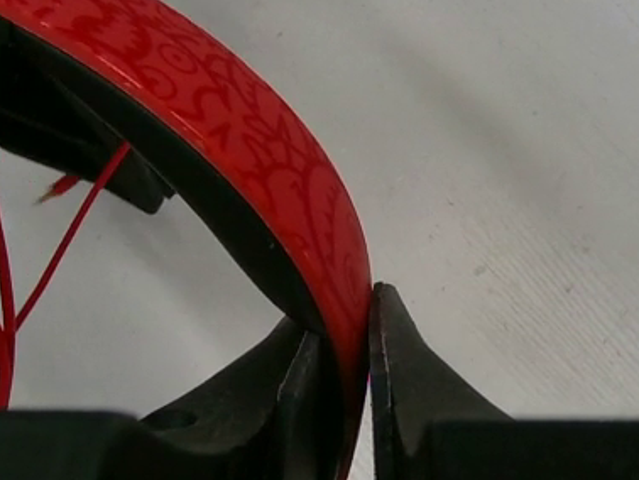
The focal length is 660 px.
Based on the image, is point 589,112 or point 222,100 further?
point 589,112

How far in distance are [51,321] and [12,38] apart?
13.00 inches

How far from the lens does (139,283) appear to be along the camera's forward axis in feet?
1.28

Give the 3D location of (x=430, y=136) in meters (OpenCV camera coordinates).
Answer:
(0.062, -0.058, 0.366)

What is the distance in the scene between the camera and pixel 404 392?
9.3 cm

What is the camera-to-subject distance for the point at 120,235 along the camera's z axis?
0.40 metres

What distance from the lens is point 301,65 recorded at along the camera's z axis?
0.39 meters

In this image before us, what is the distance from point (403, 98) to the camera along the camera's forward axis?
0.37m

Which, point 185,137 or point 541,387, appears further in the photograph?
point 541,387

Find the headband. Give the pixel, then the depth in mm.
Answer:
(176, 66), 102 mm

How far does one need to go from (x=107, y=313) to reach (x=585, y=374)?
0.876ft

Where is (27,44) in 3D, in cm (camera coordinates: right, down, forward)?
(-4.2, -2.8, 9.8)

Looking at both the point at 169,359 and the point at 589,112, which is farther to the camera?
the point at 169,359

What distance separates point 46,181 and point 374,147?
200 millimetres

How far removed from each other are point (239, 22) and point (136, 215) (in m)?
0.13

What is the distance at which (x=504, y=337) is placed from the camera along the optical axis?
0.34m

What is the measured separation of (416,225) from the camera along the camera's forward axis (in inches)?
14.21

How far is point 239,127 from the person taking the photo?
104 mm
